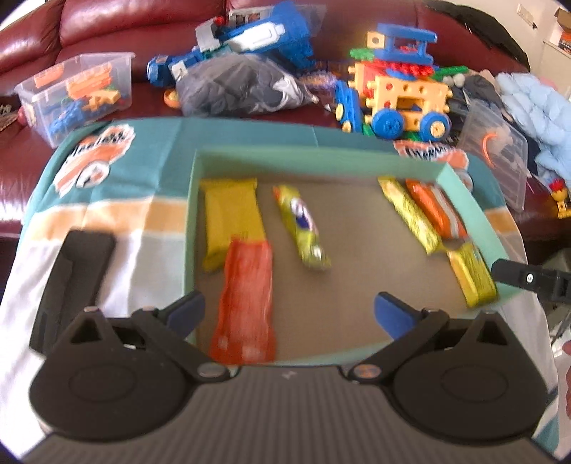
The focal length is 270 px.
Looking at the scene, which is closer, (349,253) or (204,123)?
(349,253)

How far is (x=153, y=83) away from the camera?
0.604 metres

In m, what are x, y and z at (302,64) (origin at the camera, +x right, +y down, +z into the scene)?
(0.038, -0.436, 0.605)

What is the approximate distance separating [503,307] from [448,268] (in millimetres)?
119

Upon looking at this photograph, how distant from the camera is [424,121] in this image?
48.7 centimetres

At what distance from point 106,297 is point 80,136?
33.0 cm

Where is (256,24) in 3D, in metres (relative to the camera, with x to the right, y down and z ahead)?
(-0.082, -0.525, 0.526)

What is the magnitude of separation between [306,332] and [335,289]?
56 millimetres

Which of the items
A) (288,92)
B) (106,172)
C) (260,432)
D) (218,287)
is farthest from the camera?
(288,92)

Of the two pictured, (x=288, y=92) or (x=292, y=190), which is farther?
(x=288, y=92)

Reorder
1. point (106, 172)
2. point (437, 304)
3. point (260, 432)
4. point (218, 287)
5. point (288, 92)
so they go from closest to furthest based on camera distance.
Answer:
point (260, 432) → point (218, 287) → point (437, 304) → point (106, 172) → point (288, 92)

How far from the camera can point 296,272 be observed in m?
0.272

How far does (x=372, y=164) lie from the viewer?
348mm

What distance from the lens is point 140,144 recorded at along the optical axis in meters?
0.361

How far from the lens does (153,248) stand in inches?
10.18

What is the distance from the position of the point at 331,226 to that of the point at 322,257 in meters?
0.066

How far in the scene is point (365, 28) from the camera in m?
0.705

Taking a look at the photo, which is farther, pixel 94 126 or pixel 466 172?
pixel 466 172

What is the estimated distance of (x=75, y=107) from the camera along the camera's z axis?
41.4 cm

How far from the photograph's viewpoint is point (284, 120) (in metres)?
0.538

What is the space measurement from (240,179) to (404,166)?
0.771 feet

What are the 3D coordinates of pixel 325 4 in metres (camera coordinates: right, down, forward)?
(0.128, -0.769, 0.657)

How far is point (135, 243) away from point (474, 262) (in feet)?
1.371
